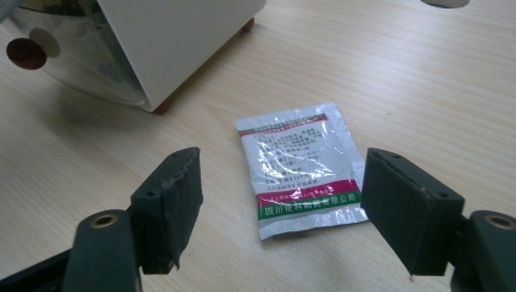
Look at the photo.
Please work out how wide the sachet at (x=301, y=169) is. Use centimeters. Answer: About 6.7 centimeters.
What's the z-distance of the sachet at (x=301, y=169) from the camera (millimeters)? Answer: About 150 millimeters.
